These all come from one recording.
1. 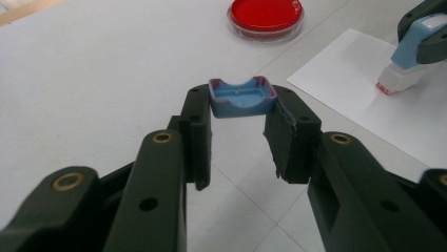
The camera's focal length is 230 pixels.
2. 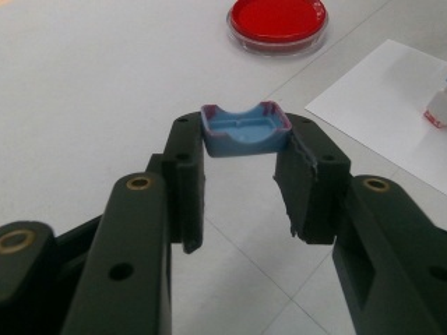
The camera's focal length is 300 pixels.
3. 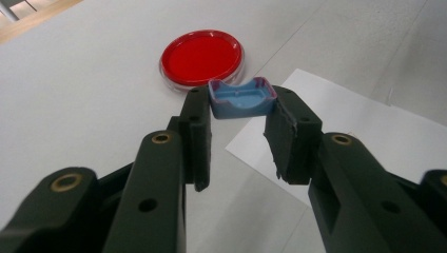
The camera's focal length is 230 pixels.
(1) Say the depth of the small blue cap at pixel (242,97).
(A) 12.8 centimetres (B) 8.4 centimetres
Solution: B
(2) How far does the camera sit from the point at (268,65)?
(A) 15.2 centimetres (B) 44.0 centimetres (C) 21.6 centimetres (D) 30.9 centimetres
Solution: C
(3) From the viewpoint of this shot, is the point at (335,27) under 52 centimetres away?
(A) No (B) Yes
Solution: B
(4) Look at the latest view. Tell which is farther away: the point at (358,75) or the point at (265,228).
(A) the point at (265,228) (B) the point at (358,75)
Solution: B
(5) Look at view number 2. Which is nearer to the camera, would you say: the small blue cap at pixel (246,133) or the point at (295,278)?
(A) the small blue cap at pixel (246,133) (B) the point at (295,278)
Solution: A
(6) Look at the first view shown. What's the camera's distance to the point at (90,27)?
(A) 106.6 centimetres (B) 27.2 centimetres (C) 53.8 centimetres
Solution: B
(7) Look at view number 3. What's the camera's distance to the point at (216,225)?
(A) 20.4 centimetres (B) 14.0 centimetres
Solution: B
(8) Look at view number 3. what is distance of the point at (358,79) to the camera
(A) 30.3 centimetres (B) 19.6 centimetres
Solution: B
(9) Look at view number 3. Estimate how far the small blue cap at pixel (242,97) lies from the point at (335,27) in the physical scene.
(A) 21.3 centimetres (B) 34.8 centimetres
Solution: A
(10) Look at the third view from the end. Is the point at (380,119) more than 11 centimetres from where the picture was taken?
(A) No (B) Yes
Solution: B
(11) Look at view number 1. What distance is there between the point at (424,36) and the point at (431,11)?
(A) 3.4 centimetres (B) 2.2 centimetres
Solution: B
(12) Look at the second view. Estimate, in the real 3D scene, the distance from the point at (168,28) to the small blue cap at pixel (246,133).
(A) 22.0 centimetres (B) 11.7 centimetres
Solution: A
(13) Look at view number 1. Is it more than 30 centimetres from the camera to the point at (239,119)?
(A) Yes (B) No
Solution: B
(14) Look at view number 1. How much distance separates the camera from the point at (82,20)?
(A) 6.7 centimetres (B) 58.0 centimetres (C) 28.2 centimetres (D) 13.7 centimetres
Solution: C
